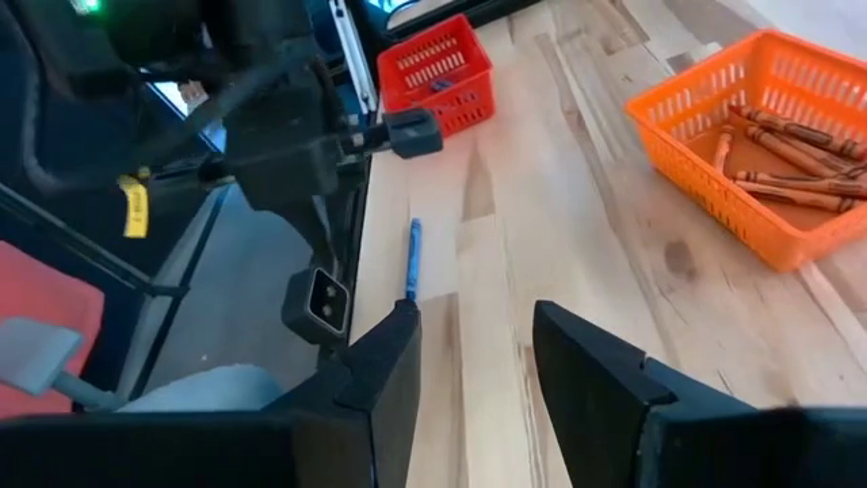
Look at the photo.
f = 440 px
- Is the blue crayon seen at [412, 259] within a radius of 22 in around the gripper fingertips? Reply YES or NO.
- YES.
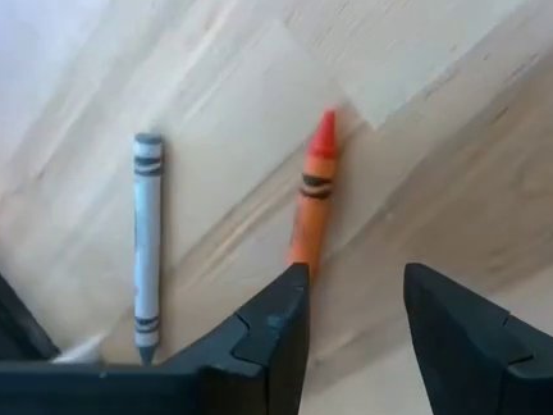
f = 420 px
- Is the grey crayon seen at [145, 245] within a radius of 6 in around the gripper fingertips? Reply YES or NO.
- YES.
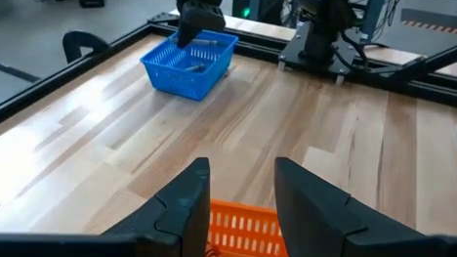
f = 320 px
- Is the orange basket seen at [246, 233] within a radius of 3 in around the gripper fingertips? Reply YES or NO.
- NO.
